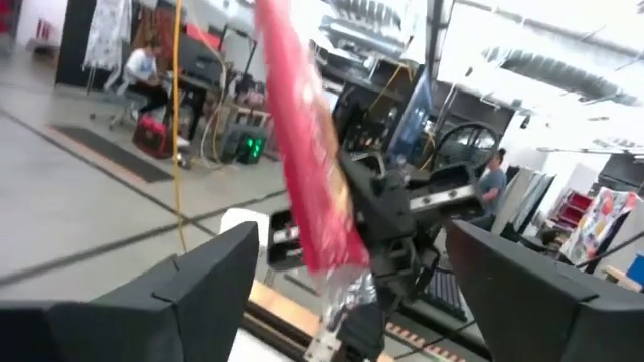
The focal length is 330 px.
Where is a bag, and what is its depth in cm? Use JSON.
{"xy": [153, 136], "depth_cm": 367.4}
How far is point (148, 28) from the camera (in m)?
4.184
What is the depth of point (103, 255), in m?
1.925
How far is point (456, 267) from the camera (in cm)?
10.0
